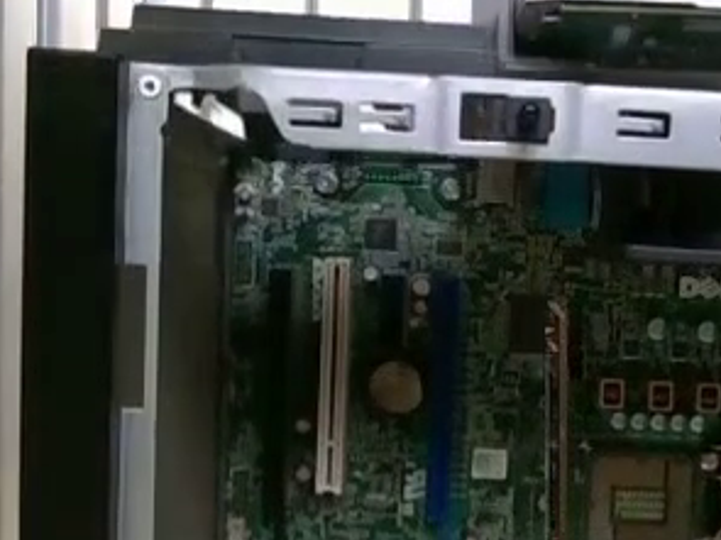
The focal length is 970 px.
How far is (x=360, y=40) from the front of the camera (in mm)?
238

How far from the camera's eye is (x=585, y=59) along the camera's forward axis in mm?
336

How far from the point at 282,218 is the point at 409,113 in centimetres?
17.0

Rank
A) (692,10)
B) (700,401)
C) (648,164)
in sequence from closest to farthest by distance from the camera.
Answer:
(648,164), (692,10), (700,401)

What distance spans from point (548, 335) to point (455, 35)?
151mm

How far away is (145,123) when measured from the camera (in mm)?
215

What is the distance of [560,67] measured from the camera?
1.103 ft

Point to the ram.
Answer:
[556, 450]

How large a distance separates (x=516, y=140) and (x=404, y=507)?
20.2cm

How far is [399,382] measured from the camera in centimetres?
35.8

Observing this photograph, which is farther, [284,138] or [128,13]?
[128,13]

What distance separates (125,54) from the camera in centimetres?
22.0

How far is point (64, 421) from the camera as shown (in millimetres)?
214

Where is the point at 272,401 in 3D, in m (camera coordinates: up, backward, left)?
(-0.049, -0.365, 0.032)

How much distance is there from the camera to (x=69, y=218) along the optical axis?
21.3 centimetres

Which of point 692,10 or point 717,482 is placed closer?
point 692,10

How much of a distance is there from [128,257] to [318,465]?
0.159m

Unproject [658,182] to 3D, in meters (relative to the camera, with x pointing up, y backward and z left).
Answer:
(0.021, -0.219, -0.069)
